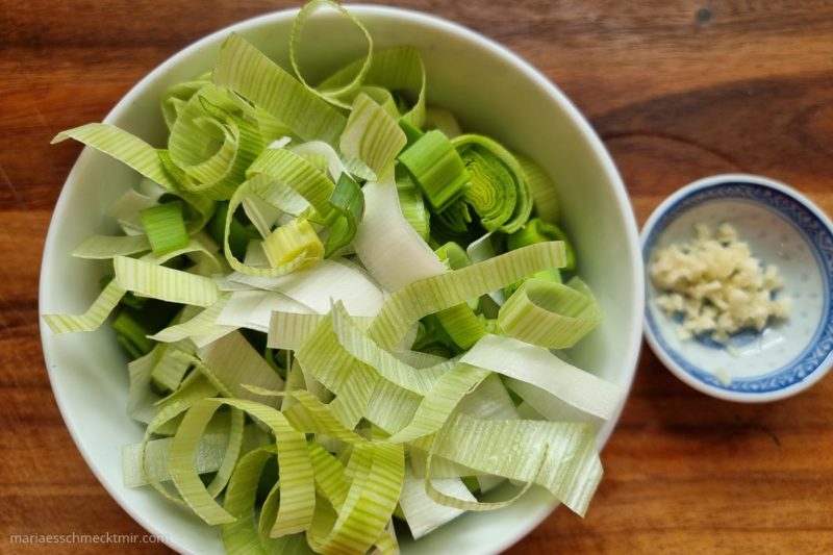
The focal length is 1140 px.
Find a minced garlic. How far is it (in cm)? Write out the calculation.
Location: (715, 284)
Opposite edges: (652, 262), (788, 310)
Size in the image = √((788 − 652)² + (310 − 262)²) = 144 px
True size ≈ 6.1 cm
Depth = focal length × true size / size in the image = 1140 × 6.1 / 144 = 48.3 cm
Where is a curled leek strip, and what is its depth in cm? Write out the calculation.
Location: (550, 312)
Opposite edges: (498, 317), (599, 309)
Size in the image = √((599 − 498)² + (317 − 309)²) = 101 px
True size ≈ 3.5 cm
Depth = focal length × true size / size in the image = 1140 × 3.5 / 101 = 39.5 cm
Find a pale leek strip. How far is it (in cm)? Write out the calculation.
Location: (459, 287)
Opposite edges: (370, 329), (561, 244)
Size in the image = √((561 − 370)² + (329 − 244)²) = 209 px
True size ≈ 7.1 cm
Depth = focal length × true size / size in the image = 1140 × 7.1 / 209 = 38.7 cm
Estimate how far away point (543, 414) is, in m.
0.401
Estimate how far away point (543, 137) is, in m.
0.422
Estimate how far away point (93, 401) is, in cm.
40.5
